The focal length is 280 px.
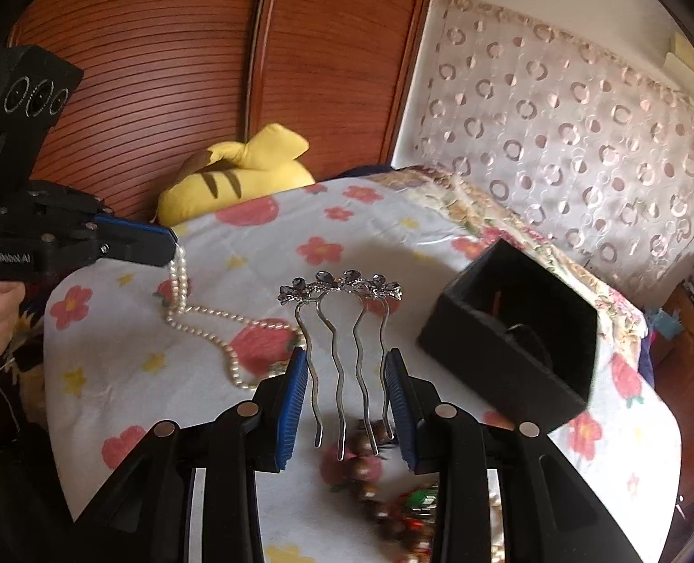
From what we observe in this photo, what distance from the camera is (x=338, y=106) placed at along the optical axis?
878 mm

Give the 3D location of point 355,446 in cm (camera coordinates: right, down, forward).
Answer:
(0.4, 9.0, 13.5)

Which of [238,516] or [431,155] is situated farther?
[431,155]

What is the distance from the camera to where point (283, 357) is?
7.14 inches

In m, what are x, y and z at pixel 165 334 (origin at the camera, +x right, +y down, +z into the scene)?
(-0.133, 0.039, 0.174)

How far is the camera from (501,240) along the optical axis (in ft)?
0.781

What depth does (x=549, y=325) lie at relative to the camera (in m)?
0.217

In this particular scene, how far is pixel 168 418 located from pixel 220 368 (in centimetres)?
5.0

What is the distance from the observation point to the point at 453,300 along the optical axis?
164mm

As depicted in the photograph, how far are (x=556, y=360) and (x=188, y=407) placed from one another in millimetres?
298

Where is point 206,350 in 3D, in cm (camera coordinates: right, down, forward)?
(-9.6, 4.7, 17.3)

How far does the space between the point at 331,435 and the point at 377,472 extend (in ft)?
0.114

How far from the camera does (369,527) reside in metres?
0.106

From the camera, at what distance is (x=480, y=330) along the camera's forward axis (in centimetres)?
15.6

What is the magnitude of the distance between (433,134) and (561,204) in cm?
108.0

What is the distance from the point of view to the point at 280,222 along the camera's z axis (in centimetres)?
30.3

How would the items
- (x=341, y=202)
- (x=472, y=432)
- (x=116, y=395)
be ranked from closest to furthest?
(x=472, y=432) < (x=116, y=395) < (x=341, y=202)

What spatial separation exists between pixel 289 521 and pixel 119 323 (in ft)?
0.617

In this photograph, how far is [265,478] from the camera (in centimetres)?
12.0

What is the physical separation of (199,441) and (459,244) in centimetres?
33.1

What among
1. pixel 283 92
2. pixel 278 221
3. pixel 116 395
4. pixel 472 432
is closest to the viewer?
pixel 472 432

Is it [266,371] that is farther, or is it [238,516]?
[266,371]

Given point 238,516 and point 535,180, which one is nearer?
point 238,516
